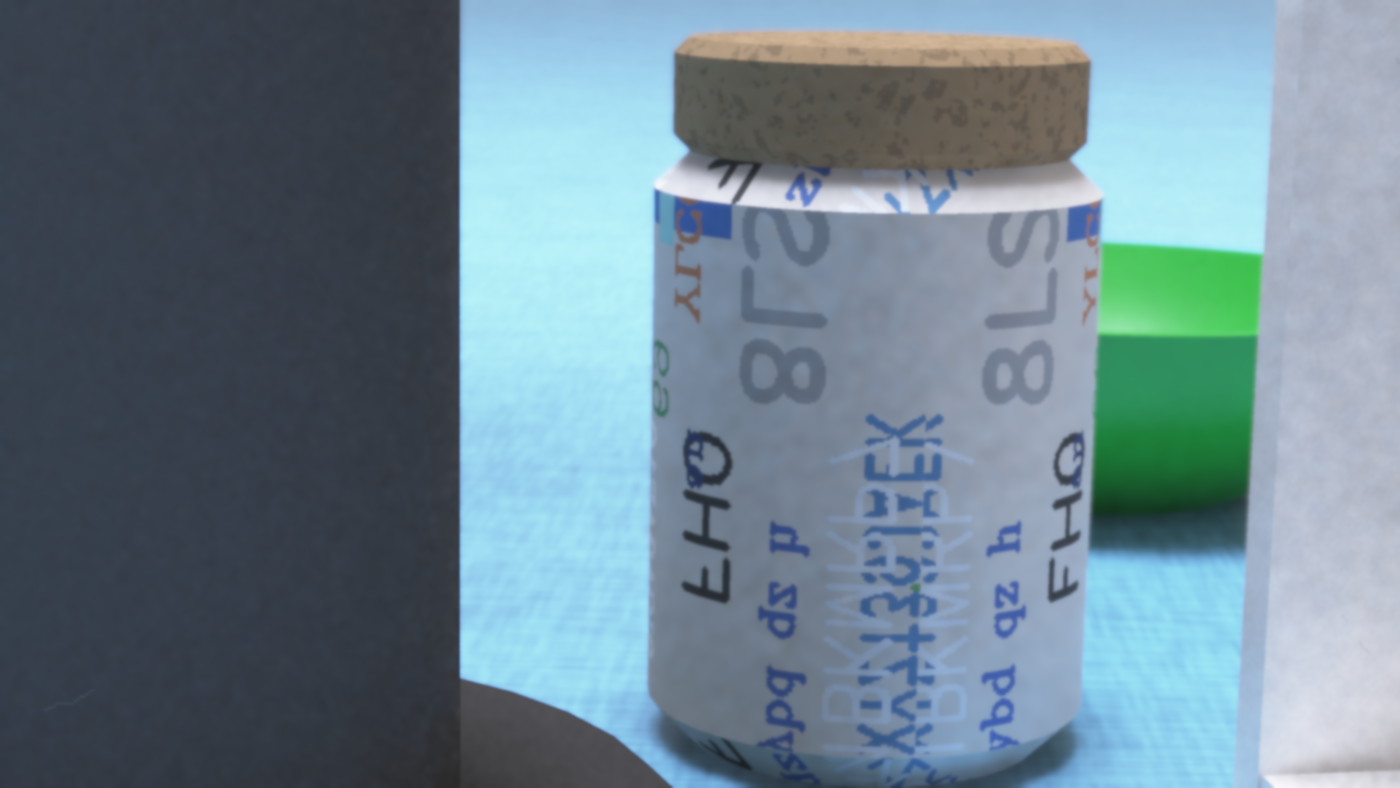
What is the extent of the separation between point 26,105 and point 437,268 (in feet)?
0.130

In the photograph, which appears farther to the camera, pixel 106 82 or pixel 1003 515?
pixel 1003 515

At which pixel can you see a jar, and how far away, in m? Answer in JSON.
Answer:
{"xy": [872, 402], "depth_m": 0.324}

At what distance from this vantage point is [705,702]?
13.44 inches

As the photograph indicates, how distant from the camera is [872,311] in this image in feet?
1.057

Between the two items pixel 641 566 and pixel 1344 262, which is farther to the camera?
pixel 641 566

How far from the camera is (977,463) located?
328 mm

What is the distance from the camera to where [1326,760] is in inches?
12.72

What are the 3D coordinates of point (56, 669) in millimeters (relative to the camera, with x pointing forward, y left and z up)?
(190, 47, -20)

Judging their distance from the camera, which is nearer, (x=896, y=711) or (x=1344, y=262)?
(x=1344, y=262)

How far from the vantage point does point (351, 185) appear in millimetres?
196

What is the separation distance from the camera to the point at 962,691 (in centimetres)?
33.3

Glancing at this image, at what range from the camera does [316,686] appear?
0.199 m

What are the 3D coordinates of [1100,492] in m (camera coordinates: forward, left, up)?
(0.486, -0.075, -0.019)

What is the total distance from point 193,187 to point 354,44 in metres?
0.017

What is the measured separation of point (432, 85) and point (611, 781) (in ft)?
0.221

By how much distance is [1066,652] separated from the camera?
1.132 ft

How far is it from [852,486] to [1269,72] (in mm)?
1797
